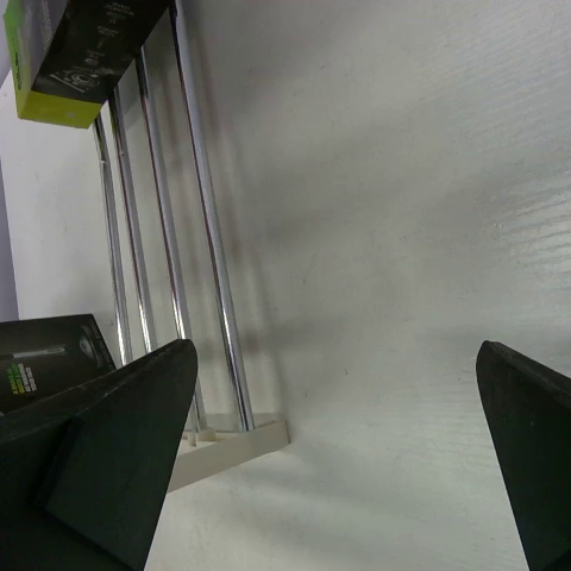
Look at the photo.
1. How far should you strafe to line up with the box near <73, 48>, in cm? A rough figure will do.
18cm left
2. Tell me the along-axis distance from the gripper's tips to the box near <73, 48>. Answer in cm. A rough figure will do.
25cm
